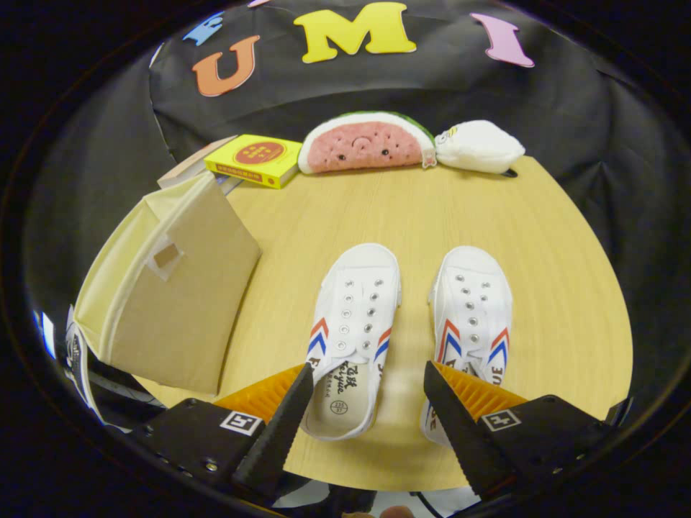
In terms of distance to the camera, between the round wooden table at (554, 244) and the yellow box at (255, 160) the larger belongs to the yellow box.
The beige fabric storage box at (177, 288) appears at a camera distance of eighteen centimetres.
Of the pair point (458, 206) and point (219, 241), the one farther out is point (458, 206).
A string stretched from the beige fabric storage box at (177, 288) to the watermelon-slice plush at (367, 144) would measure forty-three centimetres.
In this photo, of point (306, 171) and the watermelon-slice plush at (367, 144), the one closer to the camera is the watermelon-slice plush at (367, 144).
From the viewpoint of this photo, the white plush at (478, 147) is thirty-five centimetres away.
